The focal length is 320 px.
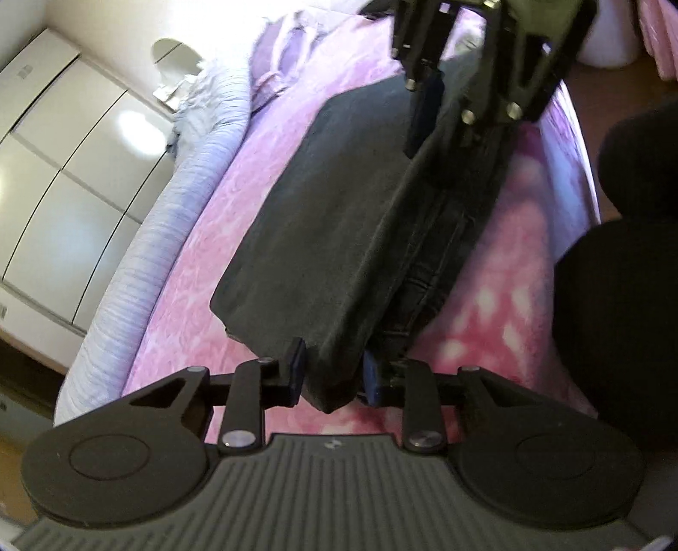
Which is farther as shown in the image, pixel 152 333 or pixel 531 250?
pixel 152 333

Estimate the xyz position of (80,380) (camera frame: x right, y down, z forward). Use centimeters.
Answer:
(-68.0, 27.9, 60.4)

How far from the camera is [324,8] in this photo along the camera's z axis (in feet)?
3.216

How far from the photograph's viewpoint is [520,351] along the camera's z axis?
12.9cm

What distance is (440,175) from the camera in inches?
5.89

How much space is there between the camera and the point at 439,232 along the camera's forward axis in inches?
6.18

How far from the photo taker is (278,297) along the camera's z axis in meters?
0.213

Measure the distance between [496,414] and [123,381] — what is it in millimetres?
825

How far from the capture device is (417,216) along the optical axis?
0.149m

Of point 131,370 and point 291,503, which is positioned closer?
point 291,503

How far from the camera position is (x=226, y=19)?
124.7cm

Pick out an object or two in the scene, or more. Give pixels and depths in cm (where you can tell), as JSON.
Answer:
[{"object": "rolled lilac quilt", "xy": [168, 235], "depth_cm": 75.1}, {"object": "pink bedspread", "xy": [237, 235]}]

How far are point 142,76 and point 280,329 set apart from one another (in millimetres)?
2646

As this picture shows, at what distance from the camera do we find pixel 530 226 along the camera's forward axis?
0.515ft

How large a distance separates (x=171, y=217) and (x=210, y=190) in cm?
13.7

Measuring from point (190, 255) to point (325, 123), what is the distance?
19.60 inches

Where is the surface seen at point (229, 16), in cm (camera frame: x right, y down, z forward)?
(-57.9, -139.2, 122.4)

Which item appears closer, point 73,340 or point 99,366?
point 99,366
